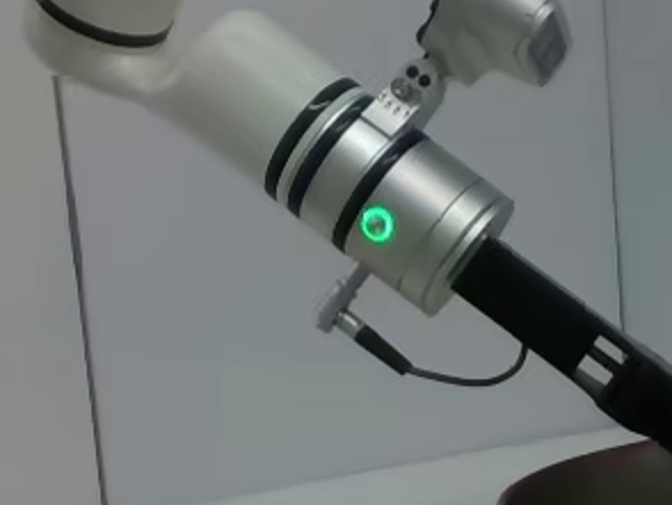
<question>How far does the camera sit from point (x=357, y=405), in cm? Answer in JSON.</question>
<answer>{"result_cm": 92.2}</answer>
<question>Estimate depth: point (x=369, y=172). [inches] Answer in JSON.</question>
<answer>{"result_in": 20.9}</answer>
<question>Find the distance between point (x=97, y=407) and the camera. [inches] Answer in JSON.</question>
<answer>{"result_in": 33.7}</answer>
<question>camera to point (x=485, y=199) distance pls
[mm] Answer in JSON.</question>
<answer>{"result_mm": 529}</answer>
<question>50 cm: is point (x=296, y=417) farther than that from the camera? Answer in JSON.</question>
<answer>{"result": true}</answer>
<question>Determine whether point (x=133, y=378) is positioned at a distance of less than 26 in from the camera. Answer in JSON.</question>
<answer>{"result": false}</answer>
